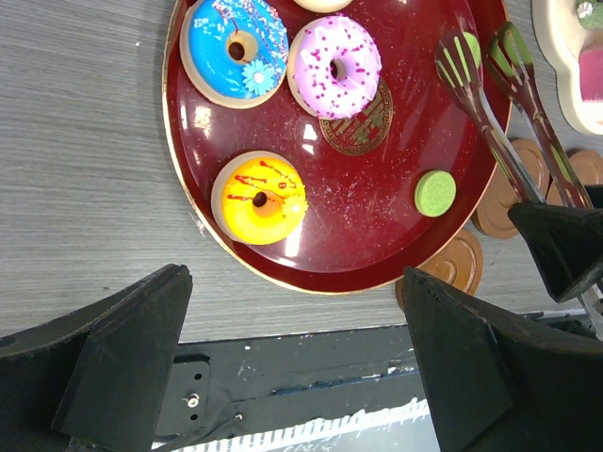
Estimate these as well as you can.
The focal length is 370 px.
### Give me the width of the yellow donut at 258,192, please. Reply in plain English.
The breadth of the yellow donut at 258,192 is about 6.6 centimeters.

### Depth to the gold emblem, please. Reply in plain English.
The picture puts the gold emblem at a depth of 30.5 centimeters.

